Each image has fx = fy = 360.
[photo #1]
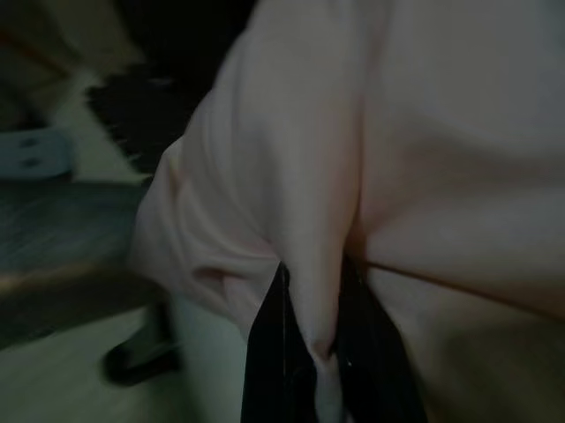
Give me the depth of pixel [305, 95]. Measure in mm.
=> 101 mm
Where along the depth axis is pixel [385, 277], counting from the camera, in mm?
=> 83 mm
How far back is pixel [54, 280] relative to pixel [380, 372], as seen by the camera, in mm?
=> 129 mm
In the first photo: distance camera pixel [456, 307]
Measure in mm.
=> 78 mm
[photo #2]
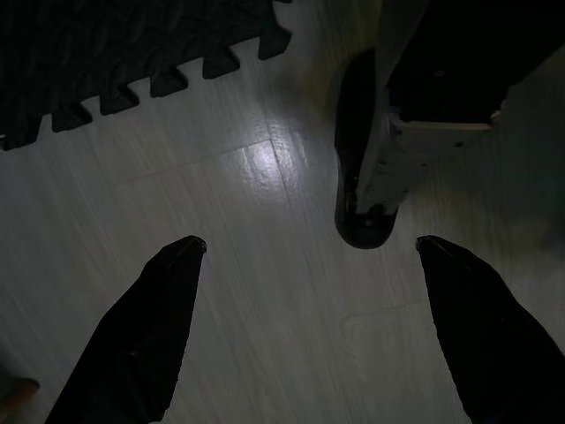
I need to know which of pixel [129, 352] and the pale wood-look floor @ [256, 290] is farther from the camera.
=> The pale wood-look floor @ [256, 290]
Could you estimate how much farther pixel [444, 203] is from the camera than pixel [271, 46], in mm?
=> 84 mm
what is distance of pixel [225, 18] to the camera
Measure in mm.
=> 341 mm
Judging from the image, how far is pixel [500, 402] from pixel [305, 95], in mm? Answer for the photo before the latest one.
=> 86 mm
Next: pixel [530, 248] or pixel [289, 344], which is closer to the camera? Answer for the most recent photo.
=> Pixel [530, 248]
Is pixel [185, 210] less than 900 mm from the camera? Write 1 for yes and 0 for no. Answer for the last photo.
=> 1
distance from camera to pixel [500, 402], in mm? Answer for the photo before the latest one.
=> 75 mm
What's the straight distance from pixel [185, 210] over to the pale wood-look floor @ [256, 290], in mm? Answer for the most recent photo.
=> 147 mm
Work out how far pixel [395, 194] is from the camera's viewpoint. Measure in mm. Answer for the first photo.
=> 88 mm
